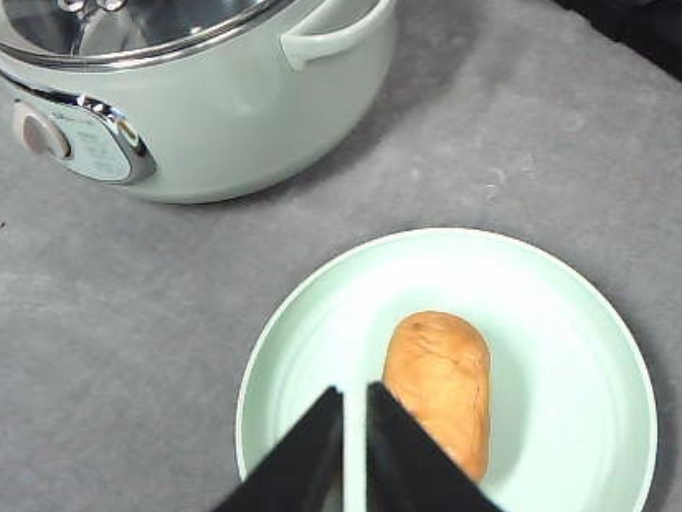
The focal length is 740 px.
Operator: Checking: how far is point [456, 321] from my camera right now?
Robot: 36.2 centimeters or so.
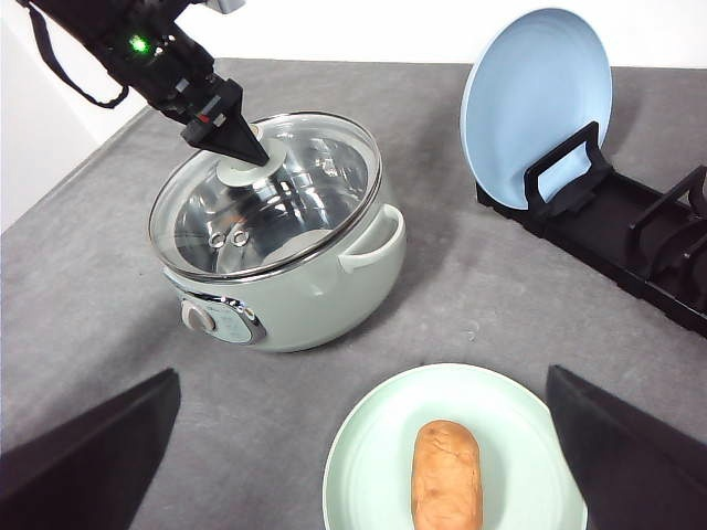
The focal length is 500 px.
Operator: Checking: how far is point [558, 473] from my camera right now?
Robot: 38.6 centimeters or so.
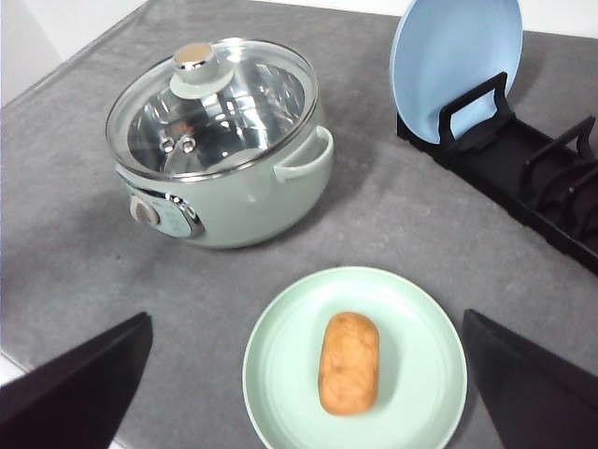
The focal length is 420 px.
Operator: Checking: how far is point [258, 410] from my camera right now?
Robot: 37.7 centimeters or so.
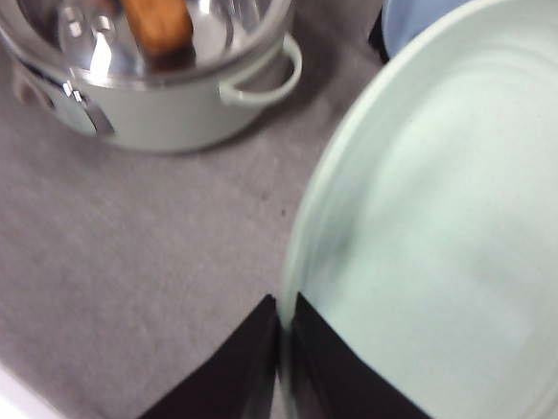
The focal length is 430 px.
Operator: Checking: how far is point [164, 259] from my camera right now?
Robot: 40.0 centimeters or so.
